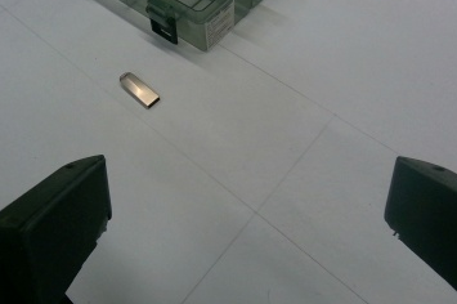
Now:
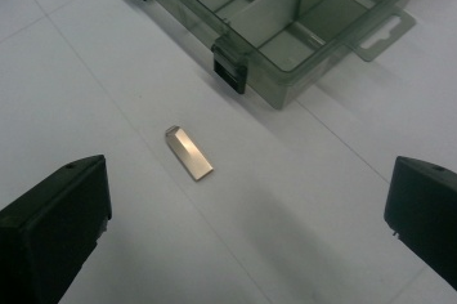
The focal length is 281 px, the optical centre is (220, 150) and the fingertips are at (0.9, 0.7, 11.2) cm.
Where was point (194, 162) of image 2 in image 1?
[144, 94]
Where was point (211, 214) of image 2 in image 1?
[162, 127]
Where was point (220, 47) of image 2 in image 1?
[152, 5]
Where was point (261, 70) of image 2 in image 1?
[185, 20]
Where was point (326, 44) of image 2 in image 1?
out of view
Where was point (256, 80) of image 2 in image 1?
[185, 32]
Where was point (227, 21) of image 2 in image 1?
out of view
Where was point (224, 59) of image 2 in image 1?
[156, 16]
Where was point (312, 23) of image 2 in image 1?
out of view
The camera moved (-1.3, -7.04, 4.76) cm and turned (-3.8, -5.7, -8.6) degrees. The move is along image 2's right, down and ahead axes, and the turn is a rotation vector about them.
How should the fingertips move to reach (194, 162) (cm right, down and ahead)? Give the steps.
In image 1: (144, 94)
Lens distortion: small
Corrected for the turn = (144, 94) rotated by (3.8, 5.7, 8.6) degrees = (183, 67)
Disparity in y = 67 - 162 = -95 px
Pixels from centre = 67 - 150 = -83 px
Depth = (focal length · move down - pixels from centre · move ahead) / disparity = (281 · (-7.04) - (-83) · 4.76) / (-95) = (-1978.24 - (-395.08)) / (-95) = -1583.16 / (-95) = 16.7 cm
Right of the camera = (x - centre x) · depth / focal length = (194 - 220) · 16.7 / 281 = -1.5 cm
Down from the camera = (y - centre y) · depth / focal length = (162 - 150) · 16.7 / 281 = 0.7 cm
Offset = (right, down, depth) - fingertips = (-1.5, 0.7, 16.7) - (0.9, 0.7, 11.2) = (-2.4, 0.0, 5.5) cm
If I closed now, would that point be between the fingertips? no
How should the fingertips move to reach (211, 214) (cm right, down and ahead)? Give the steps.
In image 1: (162, 127)
Lens distortion: small
Corrected for the turn = (162, 127) rotated by (3.8, 5.7, 8.6) degrees = (196, 102)
Disparity in y = 102 - 214 = -112 px
Pixels from centre = 102 - 150 = -48 px
Depth = (focal length · move down - pixels from centre · move ahead) / disparity = (281 · (-7.04) - (-48) · 4.76) / (-112) = (-1978.24 - (-228.48)) / (-112) = -1749.76 / (-112) = 15.6 cm
Right of the camera = (x - centre x) · depth / focal length = (211 - 220) · 15.6 / 281 = -0.5 cm
Down from the camera = (y - centre y) · depth / focal length = (214 - 150) · 15.6 / 281 = 3.6 cm
Offset = (right, down, depth) - fingertips = (-0.5, 3.6, 15.6) - (0.9, 0.7, 11.2) = (-1.4, 2.9, 4.4) cm
If I closed now, would that point be between the fingertips? no
